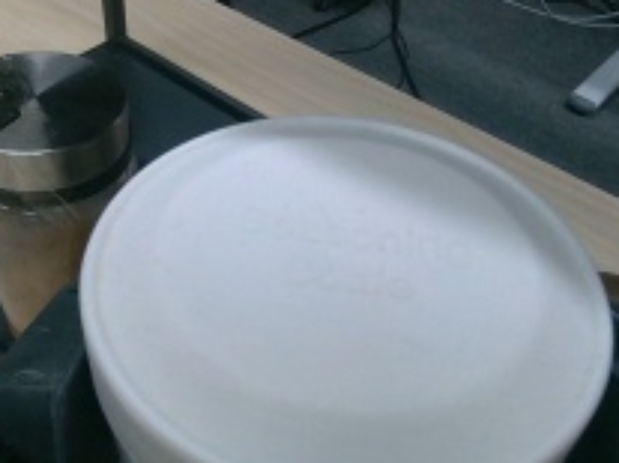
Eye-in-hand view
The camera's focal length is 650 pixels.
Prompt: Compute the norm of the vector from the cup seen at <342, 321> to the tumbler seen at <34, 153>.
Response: Looks like 164mm.

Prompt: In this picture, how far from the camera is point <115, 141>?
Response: Looks like 220mm.

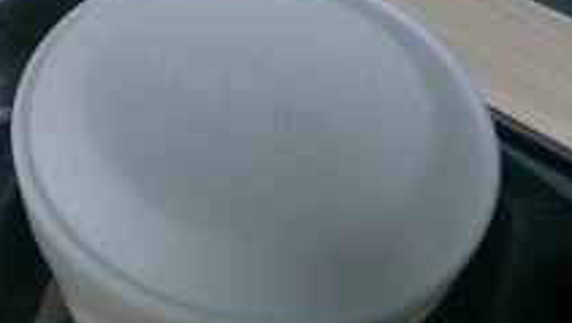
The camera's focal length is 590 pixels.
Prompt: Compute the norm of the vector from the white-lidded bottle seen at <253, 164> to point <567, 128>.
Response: Looks like 309mm.

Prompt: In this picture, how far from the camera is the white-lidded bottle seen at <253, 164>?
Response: Looks like 68mm.

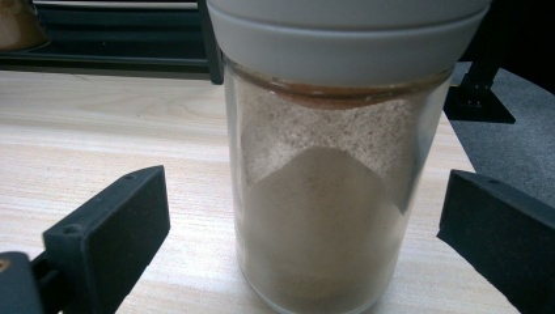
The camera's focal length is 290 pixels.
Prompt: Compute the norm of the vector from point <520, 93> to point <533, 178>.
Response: Looks like 627mm.

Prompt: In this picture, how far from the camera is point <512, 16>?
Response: Looks like 977mm.

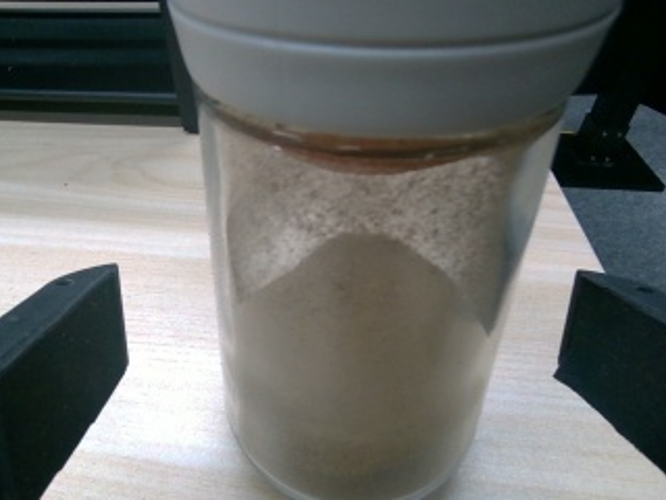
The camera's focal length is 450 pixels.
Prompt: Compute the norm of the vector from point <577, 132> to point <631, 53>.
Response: Looks like 250mm.

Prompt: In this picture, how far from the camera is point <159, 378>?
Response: Looks like 168mm.

